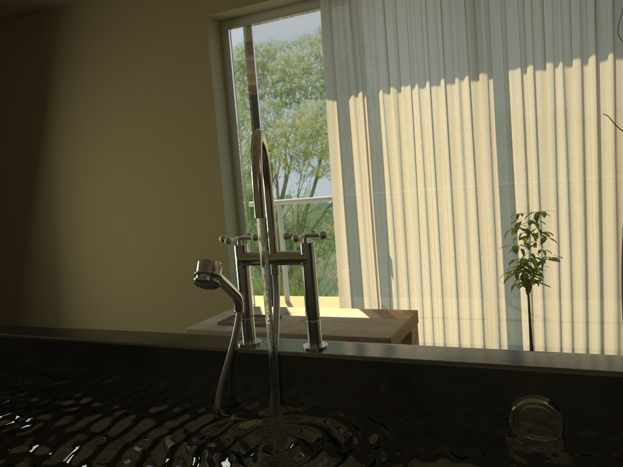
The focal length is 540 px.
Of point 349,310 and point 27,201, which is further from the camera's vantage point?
point 27,201

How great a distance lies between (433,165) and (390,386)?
89.2 inches

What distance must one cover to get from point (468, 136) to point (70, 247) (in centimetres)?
328

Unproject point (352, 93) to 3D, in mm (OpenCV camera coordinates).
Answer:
(250, -801, 3288)

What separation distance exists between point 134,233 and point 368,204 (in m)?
1.91

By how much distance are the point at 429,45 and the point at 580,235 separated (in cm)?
133

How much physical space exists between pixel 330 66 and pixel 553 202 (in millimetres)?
1522

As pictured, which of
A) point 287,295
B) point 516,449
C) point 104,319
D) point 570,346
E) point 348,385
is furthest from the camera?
point 104,319

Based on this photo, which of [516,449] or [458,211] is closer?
[516,449]

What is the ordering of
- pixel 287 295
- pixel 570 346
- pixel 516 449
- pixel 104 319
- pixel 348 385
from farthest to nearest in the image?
pixel 104 319, pixel 287 295, pixel 570 346, pixel 348 385, pixel 516 449

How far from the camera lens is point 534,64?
285 centimetres

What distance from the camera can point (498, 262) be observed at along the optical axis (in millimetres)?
3016

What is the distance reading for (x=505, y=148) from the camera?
2.96 meters

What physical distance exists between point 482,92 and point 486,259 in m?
0.93

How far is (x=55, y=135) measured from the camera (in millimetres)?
4398

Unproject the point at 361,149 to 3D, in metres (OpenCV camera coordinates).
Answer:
(0.30, -0.46, 3.29)

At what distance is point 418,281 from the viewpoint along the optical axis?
128 inches

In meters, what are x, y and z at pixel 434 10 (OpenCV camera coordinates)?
(0.69, -1.21, 3.03)

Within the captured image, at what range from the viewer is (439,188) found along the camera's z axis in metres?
3.11

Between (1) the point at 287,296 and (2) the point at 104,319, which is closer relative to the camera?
(1) the point at 287,296

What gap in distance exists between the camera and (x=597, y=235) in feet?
9.25

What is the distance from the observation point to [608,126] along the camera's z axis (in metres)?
2.74

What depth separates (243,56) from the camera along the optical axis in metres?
3.81
